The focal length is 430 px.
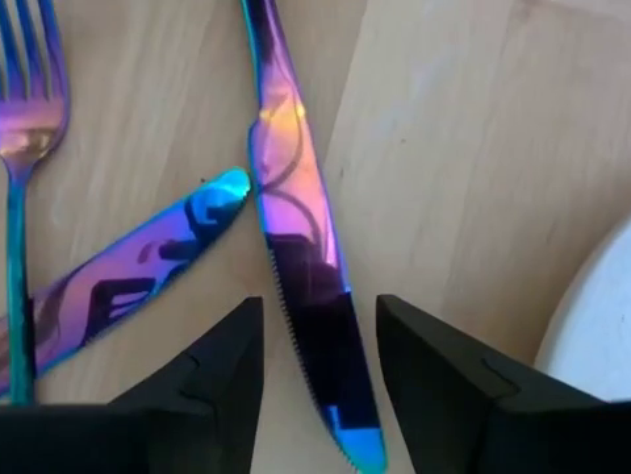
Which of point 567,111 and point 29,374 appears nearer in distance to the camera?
point 29,374

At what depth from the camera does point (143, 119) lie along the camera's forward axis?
128 mm

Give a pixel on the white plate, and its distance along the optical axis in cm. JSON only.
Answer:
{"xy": [630, 303], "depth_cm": 13.5}

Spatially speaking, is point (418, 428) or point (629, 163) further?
point (629, 163)

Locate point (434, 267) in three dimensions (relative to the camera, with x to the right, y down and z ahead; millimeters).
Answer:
(37, 10, 137)

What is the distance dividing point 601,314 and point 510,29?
0.095 m

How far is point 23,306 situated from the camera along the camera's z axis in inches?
4.52

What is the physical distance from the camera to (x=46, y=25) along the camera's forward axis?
12.2 cm

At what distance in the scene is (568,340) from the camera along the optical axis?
4.91 inches

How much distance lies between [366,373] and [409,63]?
98mm

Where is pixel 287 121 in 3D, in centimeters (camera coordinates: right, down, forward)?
(-0.9, -3.4, 12.5)

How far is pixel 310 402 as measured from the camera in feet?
0.420

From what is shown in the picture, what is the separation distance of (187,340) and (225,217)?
38 mm

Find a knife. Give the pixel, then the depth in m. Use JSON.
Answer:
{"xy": [301, 263], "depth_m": 0.121}

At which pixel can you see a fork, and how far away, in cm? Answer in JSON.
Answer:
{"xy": [20, 145], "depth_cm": 12.0}

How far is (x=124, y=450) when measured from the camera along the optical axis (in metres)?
0.034

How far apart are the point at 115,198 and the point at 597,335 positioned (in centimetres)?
14.9

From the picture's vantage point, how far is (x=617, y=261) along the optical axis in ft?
0.415

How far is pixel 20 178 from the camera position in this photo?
0.119 metres

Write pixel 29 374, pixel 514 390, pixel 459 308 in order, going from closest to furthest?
pixel 514 390 → pixel 29 374 → pixel 459 308
